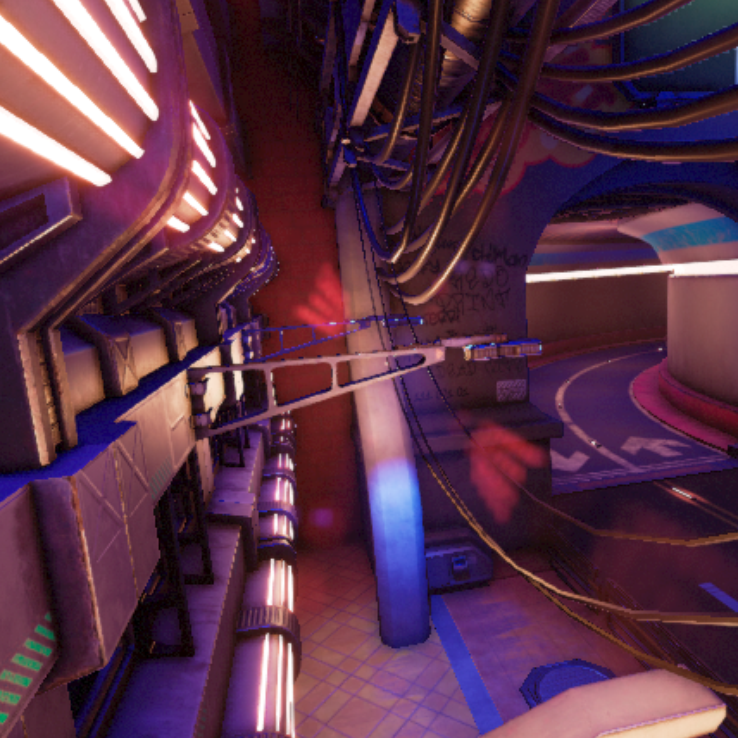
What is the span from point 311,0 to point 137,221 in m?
12.4

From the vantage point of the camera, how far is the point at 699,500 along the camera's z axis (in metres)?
19.2

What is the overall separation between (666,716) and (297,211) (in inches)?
634

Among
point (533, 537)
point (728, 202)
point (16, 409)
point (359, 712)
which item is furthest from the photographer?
point (728, 202)

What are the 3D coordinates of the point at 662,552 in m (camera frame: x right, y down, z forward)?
(8.85, 5.51, 15.97)

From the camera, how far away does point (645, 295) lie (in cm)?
6237

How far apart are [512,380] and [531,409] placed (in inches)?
41.8

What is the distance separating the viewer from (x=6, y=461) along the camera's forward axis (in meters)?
2.11

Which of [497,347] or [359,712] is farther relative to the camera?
[359,712]

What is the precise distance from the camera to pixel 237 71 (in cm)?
1616

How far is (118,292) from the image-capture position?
14.2ft

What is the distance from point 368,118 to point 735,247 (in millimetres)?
22176

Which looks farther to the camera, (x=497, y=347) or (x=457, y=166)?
(x=457, y=166)

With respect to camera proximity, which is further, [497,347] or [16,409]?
[497,347]

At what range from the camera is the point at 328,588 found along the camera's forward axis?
51.0 feet

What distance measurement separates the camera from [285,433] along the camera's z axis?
1416 cm

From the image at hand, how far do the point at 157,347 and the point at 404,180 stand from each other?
410 cm

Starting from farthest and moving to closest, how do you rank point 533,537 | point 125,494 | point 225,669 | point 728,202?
point 728,202 > point 533,537 > point 225,669 > point 125,494

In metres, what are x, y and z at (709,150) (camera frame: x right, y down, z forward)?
(2.05, -1.31, 3.21)

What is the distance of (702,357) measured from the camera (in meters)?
28.8

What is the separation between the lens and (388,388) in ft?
43.9

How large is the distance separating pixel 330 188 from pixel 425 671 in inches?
442

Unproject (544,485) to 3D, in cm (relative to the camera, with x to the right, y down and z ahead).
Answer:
(538, 356, 1649)
